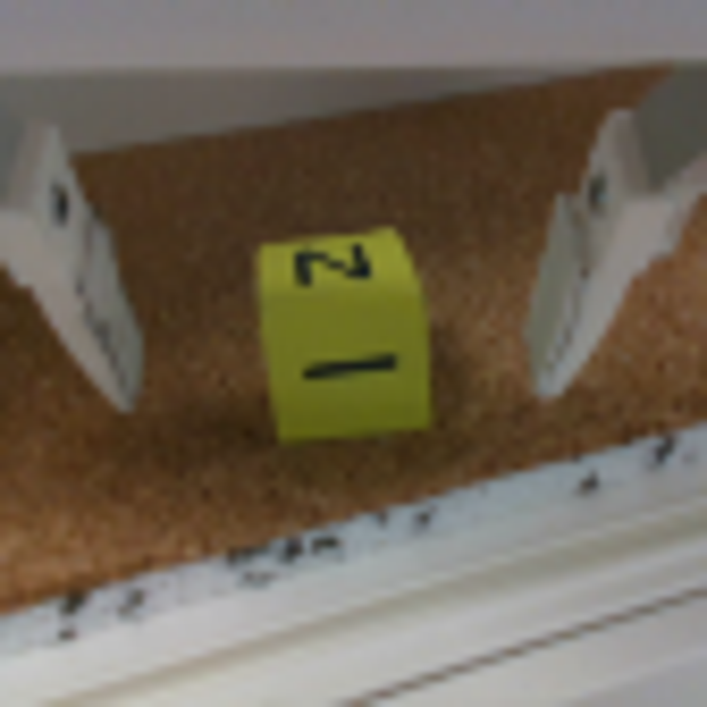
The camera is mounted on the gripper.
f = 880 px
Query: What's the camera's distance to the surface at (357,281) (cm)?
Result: Estimated at 18.9 centimetres.
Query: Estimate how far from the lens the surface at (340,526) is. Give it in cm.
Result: Close to 17.8 centimetres.
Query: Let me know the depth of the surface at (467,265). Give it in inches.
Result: I'd estimate 10.9 inches.
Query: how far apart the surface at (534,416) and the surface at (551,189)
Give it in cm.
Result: 15.6 centimetres
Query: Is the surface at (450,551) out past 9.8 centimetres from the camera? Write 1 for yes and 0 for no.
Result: 1
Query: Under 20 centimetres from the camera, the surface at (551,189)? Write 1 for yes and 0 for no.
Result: 0
